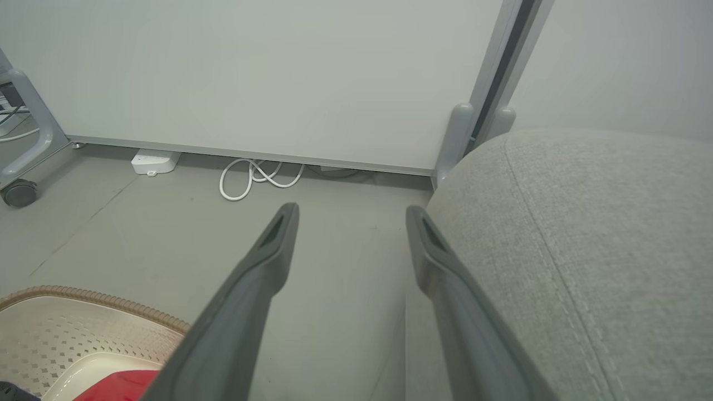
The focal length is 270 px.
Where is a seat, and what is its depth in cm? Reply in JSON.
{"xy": [584, 251], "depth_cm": 13.7}
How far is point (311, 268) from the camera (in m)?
0.51
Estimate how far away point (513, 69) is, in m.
0.47
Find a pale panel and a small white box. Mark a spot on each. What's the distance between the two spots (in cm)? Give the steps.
Pale panel: at (251, 72), depth ≈ 50.9 cm
Small white box: at (154, 161), depth ≈ 67.1 cm
Gap in the image plane ≈ 33.9 cm
Depth gap = 67.1 - 50.9 = 16.2 cm
Distance = √(gap in the image plane² + depth gap²) = √(33.9² + 16.2²) = 37.6 cm
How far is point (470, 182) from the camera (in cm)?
23.4
